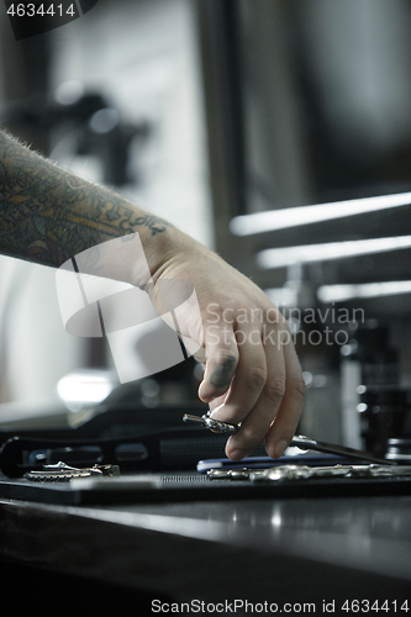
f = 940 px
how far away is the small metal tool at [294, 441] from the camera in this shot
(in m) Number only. 0.663
